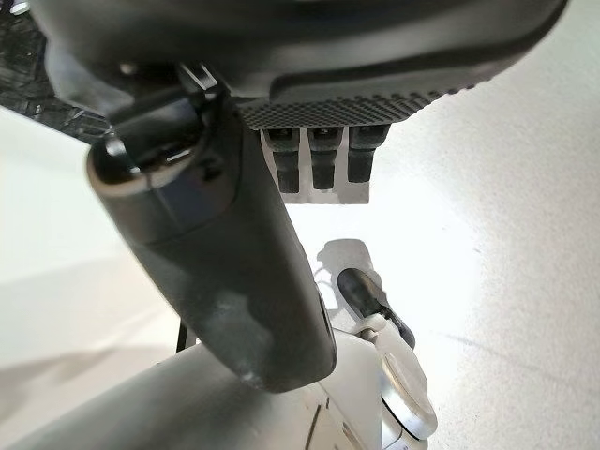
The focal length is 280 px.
depth reading for point (423, 145): 64.3 cm
point (99, 337) depth (from camera): 47.2 cm
more distant of point (529, 142) / point (368, 132): Point (529, 142)
